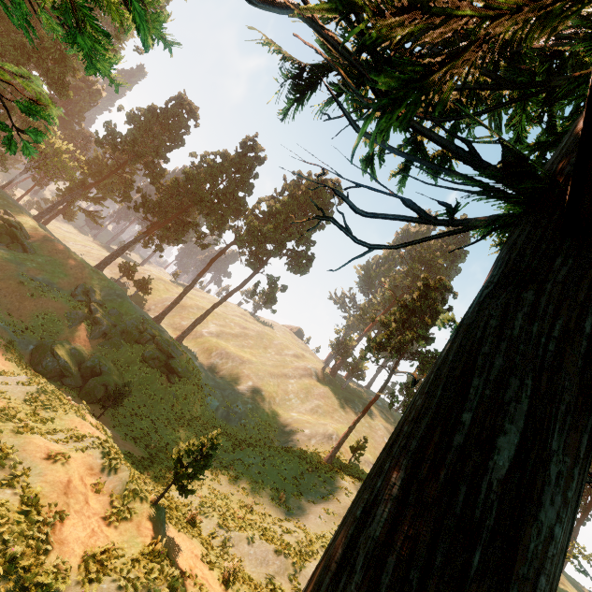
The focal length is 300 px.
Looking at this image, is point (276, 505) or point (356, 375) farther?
point (356, 375)

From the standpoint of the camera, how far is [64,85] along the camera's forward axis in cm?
3817

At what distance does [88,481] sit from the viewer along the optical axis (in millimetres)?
10970

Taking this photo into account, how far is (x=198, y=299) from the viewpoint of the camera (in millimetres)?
68662

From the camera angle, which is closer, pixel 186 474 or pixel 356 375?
pixel 186 474

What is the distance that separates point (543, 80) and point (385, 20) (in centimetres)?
493

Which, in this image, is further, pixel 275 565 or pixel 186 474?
pixel 275 565

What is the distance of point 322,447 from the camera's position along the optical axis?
3419cm

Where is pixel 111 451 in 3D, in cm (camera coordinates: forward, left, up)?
(1294, 798, -675)

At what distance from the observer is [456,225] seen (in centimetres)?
465

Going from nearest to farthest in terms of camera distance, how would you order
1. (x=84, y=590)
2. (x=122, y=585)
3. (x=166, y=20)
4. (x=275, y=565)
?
(x=166, y=20) < (x=84, y=590) < (x=122, y=585) < (x=275, y=565)

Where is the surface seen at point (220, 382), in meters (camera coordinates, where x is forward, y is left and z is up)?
(39.87, 10.08, -11.64)

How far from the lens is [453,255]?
2683 inches

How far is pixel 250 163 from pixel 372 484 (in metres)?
48.6

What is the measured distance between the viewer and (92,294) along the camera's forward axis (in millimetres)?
32945

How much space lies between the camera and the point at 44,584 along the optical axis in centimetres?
777

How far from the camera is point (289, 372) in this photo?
5171cm

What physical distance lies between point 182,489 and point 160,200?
43080 mm

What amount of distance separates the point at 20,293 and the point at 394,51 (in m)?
36.6

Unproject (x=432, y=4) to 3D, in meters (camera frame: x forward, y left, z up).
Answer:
(2.37, -1.08, 2.30)

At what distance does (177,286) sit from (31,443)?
60528 mm

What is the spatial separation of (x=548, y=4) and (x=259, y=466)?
29653 mm

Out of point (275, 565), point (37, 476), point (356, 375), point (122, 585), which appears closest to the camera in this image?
point (122, 585)
